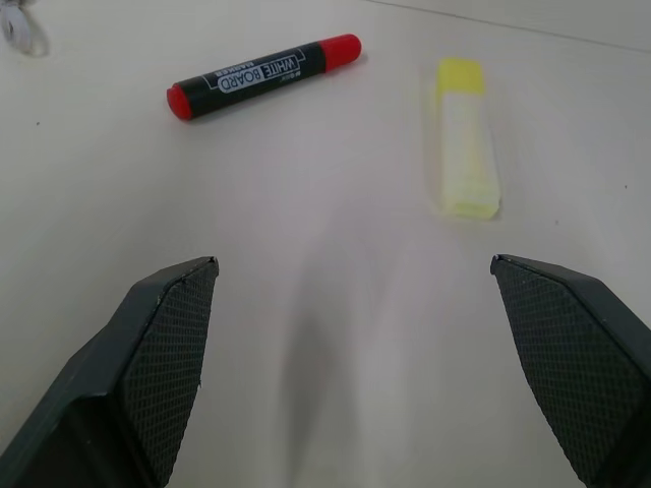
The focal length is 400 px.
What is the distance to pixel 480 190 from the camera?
183mm

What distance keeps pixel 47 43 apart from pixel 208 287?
9.45 inches

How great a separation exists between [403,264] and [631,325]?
99 millimetres

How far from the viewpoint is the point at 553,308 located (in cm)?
7.6

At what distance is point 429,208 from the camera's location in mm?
180

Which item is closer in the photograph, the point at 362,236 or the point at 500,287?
the point at 500,287

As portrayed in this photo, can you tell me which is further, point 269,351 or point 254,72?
point 254,72

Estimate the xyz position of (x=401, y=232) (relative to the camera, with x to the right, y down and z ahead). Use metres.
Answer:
(0.035, -0.005, 0.171)

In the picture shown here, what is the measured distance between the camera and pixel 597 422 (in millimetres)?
64

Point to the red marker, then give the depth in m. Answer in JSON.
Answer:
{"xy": [262, 74], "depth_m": 0.214}

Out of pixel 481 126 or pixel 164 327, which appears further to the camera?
pixel 481 126

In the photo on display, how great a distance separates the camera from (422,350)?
14.0 cm

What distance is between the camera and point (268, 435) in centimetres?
12.2

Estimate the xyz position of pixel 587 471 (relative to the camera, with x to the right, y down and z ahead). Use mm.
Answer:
(44, 38, 66)

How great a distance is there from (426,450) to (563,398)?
0.199 ft

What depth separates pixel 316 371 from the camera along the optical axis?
0.135m

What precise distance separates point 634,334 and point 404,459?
8.1 centimetres

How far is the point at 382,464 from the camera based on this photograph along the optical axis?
0.120 meters
